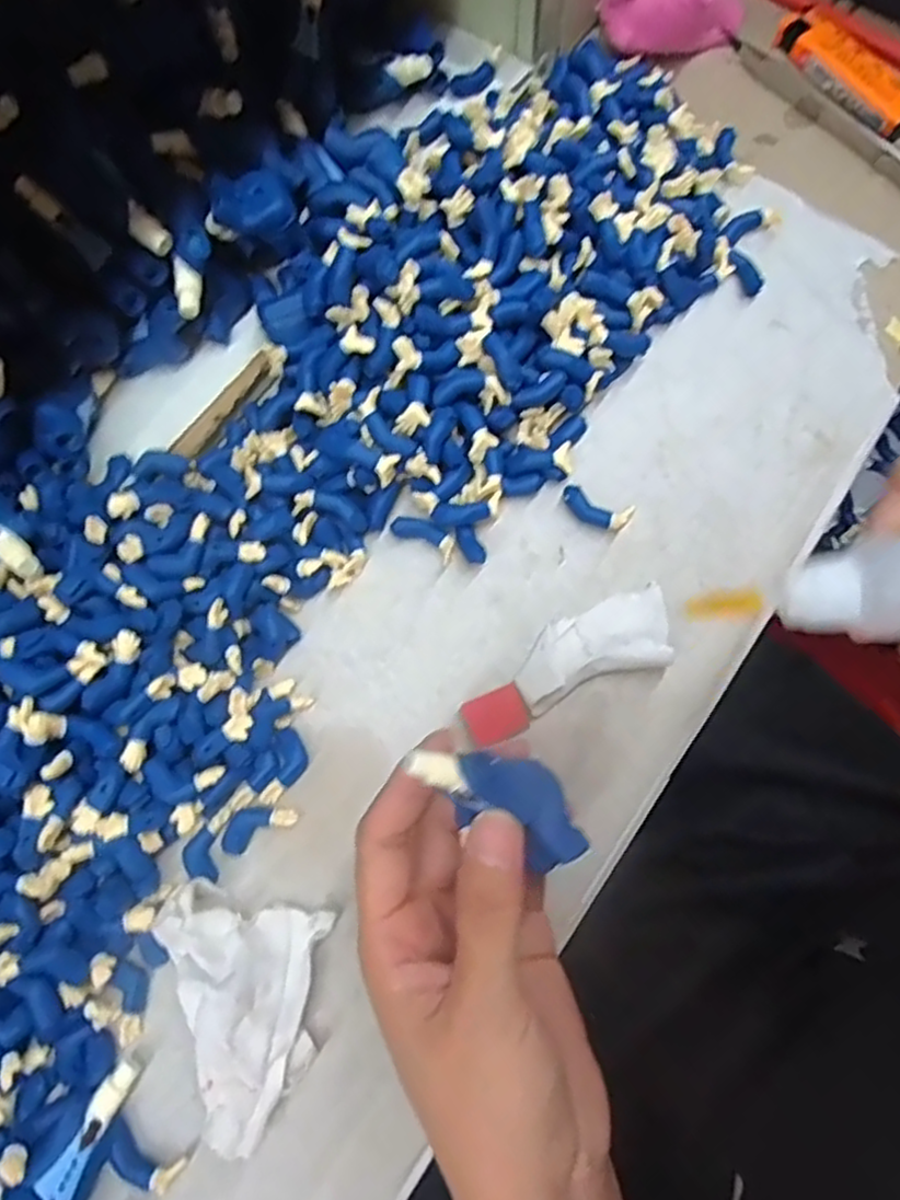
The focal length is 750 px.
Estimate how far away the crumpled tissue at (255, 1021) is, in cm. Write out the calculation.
Endpoints: (269, 906), (230, 1160)
Real size: about 8.6 cm
Size in pixels = sqrt((269 - 230)^2 + (1160 - 906)^2) = 257 px
Depth = focal length * real size / size in pixels = 750 * 8.6 / 257 = 25.1 cm
